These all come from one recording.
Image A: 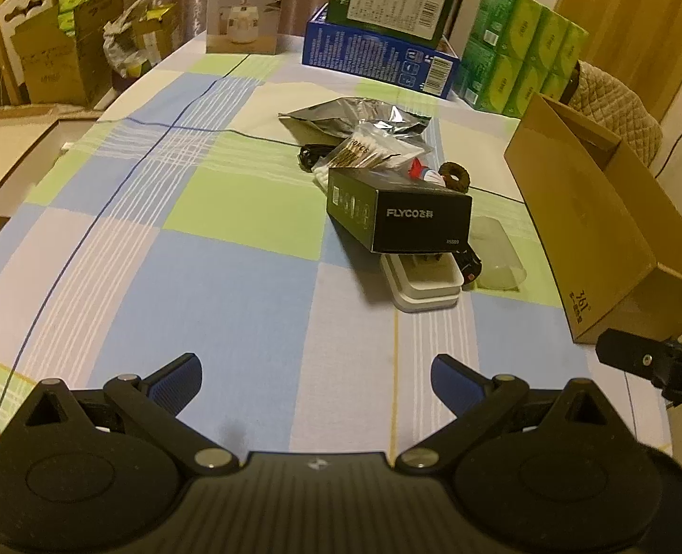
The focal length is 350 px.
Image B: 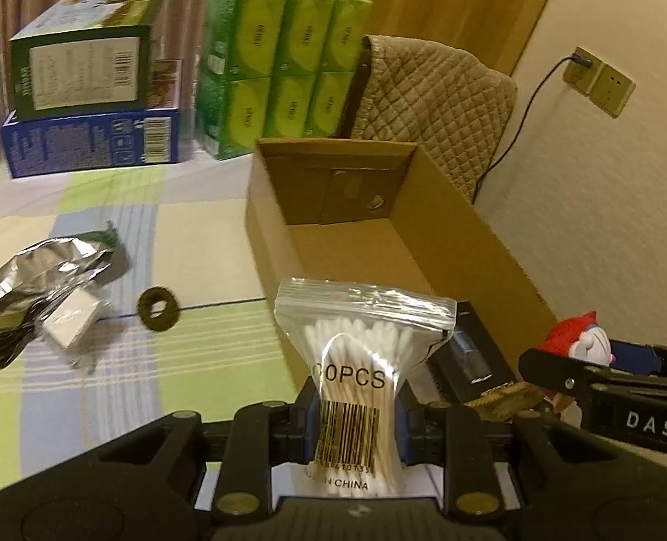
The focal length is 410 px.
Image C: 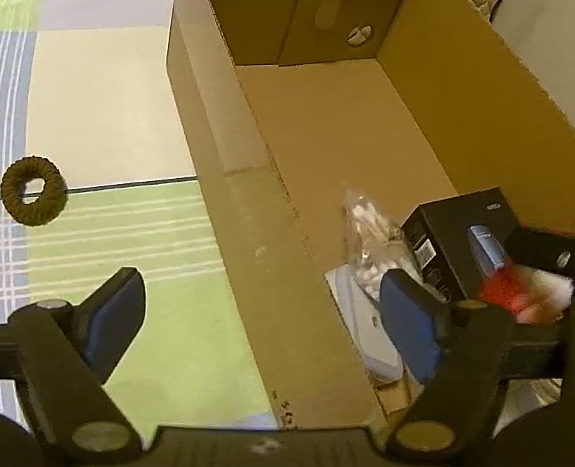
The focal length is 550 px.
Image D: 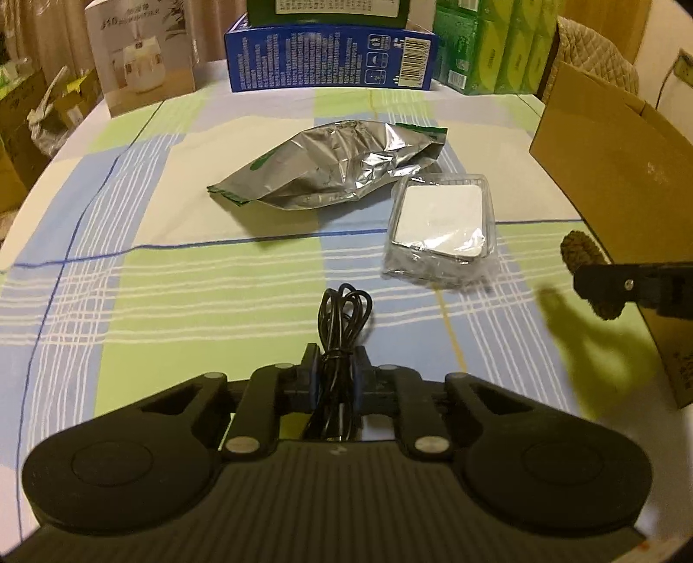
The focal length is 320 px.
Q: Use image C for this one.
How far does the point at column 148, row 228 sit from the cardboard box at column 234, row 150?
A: 10.5 centimetres
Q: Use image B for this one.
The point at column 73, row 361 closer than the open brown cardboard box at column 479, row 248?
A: yes
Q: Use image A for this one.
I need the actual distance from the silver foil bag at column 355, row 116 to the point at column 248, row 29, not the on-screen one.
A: 31.8 centimetres
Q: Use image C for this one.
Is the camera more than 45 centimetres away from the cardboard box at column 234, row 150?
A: no
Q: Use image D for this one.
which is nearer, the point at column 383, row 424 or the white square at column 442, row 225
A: the point at column 383, row 424
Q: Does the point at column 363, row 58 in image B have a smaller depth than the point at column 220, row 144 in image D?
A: no
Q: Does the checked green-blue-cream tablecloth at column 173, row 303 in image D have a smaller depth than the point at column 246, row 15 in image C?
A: yes
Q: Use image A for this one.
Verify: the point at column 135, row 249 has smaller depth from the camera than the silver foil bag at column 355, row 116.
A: yes
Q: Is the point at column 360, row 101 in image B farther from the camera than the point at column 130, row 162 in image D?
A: yes
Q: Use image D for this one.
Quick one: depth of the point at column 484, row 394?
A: 8.1 centimetres
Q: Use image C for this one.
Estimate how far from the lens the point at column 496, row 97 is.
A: 38.4 centimetres
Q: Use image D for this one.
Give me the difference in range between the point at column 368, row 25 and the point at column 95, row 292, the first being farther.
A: 13.3 centimetres
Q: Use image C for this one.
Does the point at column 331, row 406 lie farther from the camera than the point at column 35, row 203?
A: no
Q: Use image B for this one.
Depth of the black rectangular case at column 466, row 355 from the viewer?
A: 38.6 centimetres
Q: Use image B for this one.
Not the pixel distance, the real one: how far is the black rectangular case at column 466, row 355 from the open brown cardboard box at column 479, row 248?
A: 11.6 centimetres
